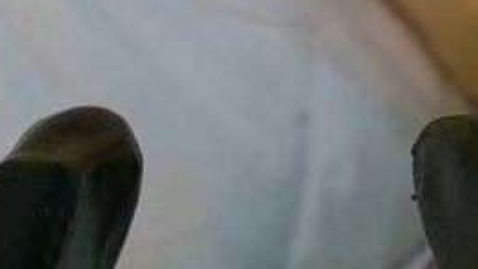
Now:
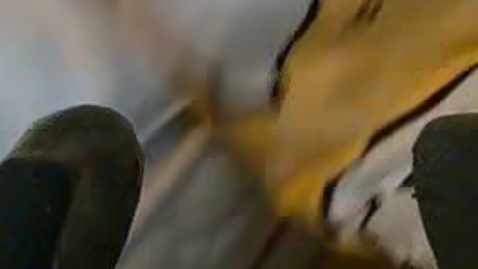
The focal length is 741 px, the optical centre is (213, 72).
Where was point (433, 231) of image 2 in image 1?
on the gripper
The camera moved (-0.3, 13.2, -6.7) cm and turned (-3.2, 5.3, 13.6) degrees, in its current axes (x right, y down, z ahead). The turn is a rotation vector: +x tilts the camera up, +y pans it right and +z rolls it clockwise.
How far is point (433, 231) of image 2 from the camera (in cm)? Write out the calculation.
Same point in image 1: it moves with the camera, so can't triangulate
Depth by eye ≈ 10.5 cm
